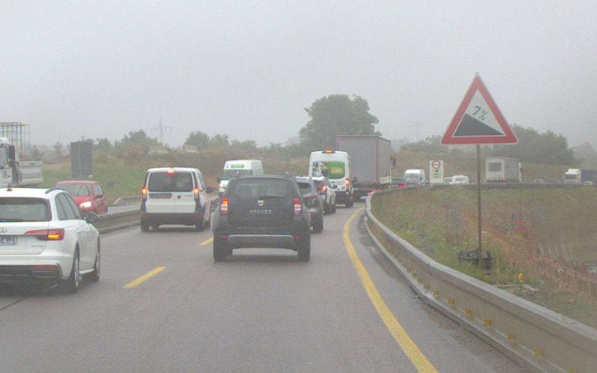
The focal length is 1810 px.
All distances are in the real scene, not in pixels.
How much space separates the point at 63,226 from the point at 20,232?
55cm

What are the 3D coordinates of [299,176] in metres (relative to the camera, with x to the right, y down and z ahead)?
(0.01, -0.14, 27.16)

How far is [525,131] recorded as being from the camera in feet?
88.6

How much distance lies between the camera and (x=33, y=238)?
74.4ft

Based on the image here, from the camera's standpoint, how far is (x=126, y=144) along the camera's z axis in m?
22.9

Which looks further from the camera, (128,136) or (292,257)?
(292,257)

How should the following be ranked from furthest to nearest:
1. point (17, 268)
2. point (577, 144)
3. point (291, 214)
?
1. point (291, 214)
2. point (577, 144)
3. point (17, 268)

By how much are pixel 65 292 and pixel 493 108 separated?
7619 millimetres

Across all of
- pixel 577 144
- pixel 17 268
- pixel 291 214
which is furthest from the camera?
pixel 291 214

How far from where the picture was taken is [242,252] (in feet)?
109

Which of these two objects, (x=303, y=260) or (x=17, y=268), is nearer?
(x=17, y=268)

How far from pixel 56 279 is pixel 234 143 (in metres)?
10.4

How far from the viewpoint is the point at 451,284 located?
72.9 ft

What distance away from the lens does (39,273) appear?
890 inches

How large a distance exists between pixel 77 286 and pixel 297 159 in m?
5.49

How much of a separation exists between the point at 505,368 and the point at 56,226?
9.56m

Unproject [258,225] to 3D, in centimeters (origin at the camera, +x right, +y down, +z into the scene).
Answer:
(-73, 70, 3277)

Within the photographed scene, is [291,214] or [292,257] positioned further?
[291,214]

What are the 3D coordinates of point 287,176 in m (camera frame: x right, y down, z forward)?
(-0.16, -0.14, 27.12)

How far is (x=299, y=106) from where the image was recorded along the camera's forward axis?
27.0 m

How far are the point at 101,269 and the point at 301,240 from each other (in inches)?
402

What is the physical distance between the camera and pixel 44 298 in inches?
894

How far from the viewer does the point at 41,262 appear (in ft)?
74.2
